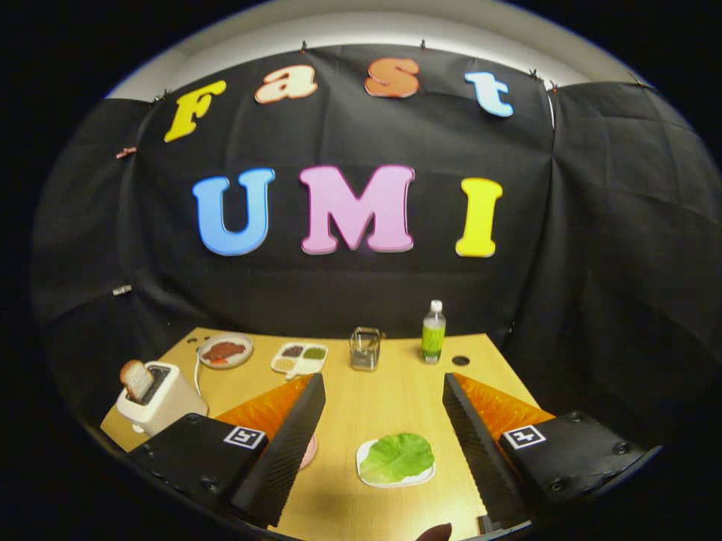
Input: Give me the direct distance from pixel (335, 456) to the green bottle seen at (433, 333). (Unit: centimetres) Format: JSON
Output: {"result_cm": 43.2}
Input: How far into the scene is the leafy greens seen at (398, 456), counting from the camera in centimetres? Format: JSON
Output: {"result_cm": 32.6}
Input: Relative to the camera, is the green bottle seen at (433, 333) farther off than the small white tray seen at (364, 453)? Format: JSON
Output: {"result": true}
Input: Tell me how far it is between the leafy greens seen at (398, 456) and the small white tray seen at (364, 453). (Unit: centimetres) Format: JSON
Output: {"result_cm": 6.7}
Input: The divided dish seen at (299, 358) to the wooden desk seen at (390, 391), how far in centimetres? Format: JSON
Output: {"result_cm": 29.3}
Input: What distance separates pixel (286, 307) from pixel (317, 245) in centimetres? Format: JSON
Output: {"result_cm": 28.5}
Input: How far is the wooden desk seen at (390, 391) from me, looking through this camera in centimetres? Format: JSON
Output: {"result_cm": 54.6}
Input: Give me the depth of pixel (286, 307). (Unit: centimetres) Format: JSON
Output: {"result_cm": 85.7}
